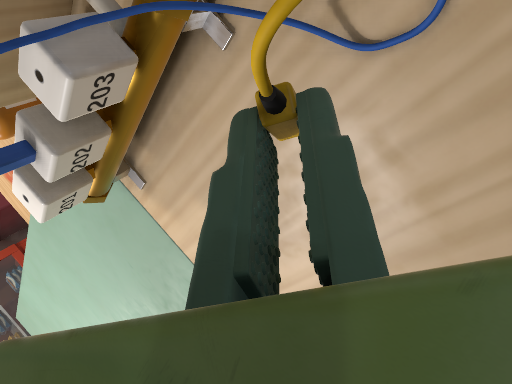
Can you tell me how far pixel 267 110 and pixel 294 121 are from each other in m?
0.011

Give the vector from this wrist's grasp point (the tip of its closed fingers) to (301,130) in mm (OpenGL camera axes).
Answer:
(2, -18, 39)

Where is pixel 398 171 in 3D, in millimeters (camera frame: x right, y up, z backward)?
(95, 14, -236)

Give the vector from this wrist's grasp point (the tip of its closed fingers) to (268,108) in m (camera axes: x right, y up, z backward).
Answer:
(-0.007, -0.009, 0.029)

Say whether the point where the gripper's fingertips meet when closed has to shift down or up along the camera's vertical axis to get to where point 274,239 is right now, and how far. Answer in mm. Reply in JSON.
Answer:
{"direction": "down", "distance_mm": 49}

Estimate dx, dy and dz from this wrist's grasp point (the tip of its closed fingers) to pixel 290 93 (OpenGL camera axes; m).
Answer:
(0.000, -0.003, 0.025)

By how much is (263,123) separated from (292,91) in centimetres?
1.4

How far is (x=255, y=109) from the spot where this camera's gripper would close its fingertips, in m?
0.024

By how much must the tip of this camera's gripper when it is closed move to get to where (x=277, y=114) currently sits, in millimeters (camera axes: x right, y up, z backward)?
(-4, -10, 25)

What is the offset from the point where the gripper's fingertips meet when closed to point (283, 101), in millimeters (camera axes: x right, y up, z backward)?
(-3, -7, 28)

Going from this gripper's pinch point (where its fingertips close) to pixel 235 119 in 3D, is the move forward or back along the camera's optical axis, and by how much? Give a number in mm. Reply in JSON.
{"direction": "back", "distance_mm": 20}

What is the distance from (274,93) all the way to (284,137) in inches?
1.28

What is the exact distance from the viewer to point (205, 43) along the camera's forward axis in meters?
0.273

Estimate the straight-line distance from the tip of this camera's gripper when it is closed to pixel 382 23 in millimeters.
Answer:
103

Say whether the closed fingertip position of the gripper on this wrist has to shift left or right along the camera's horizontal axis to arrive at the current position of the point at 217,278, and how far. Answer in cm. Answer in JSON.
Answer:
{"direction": "left", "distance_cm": 1.9}

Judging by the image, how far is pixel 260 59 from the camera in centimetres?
9.0

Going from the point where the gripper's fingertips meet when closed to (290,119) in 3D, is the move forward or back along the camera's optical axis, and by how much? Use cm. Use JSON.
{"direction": "back", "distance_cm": 2.5}

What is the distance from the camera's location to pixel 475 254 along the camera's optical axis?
0.234 meters

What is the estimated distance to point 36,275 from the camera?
0.876 meters

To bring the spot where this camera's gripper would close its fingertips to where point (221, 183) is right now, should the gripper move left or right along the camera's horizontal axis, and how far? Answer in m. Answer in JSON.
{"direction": "left", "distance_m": 0.021}
